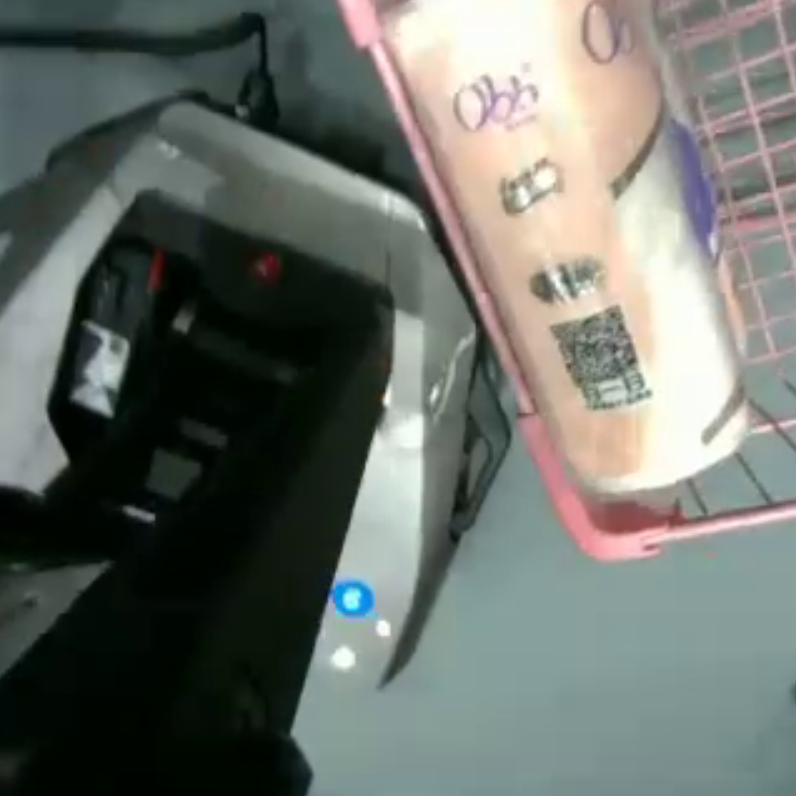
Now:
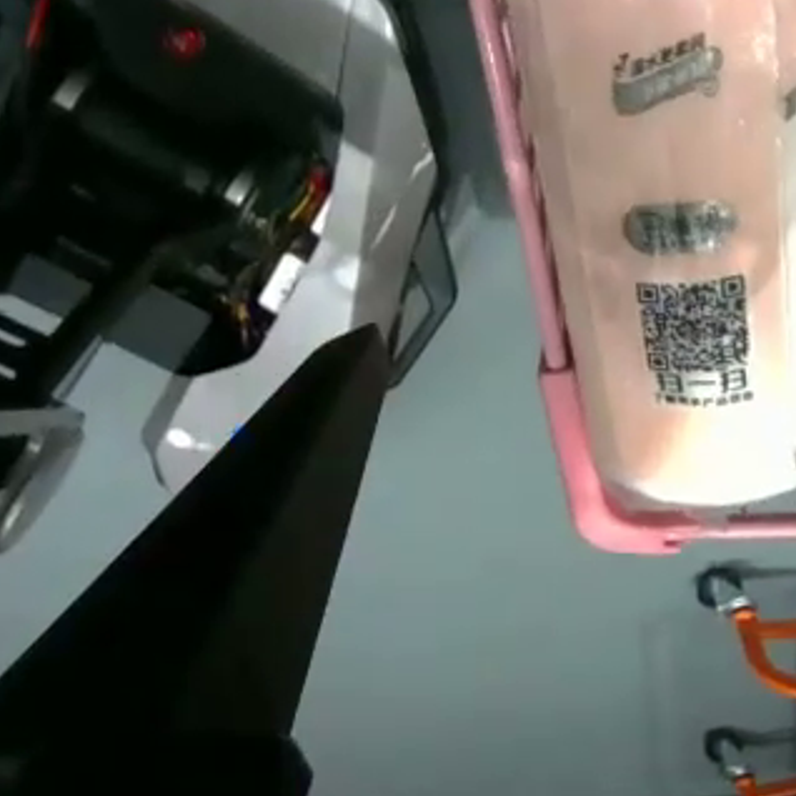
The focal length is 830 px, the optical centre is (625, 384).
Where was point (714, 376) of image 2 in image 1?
[619, 382]
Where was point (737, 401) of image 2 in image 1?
[641, 399]
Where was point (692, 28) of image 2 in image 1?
[538, 155]
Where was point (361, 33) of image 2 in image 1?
[400, 232]
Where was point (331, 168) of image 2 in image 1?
[390, 345]
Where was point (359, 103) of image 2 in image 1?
[404, 287]
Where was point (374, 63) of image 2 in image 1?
[412, 252]
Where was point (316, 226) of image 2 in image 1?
[385, 397]
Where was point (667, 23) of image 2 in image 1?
[523, 156]
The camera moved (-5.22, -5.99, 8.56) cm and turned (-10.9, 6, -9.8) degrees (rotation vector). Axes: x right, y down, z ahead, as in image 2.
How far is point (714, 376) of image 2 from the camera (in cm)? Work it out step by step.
In image 1: (619, 382)
Lens distortion: small
With the camera's turn undone = (619, 382) rotated by (10.9, -6, 9.8) degrees = (545, 214)
Shift in x = 545 - 714 = -169 px
Pixels from centre = 545 - 625 = -80 px
Depth = (focal length · move right - pixels from centre · move ahead) / shift = (830 · (-5.22) - (-80) · 8.56) / (-169) = (-4332.6 - (-684.8)) / (-169) = -3647.8 / (-169) = 21.6 cm
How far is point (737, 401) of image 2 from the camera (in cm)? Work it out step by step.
In image 1: (641, 399)
Lens distortion: small
With the camera's turn undone = (641, 399) rotated by (10.9, -6, 9.8) degrees = (565, 235)
Shift in x = 565 - 737 = -172 px
Pixels from centre = 565 - 625 = -60 px
Depth = (focal length · move right - pixels from centre · move ahead) / shift = (830 · (-5.22) - (-60) · 8.56) / (-172) = (-4332.6 - (-513.6)) / (-172) = -3819 / (-172) = 22.2 cm
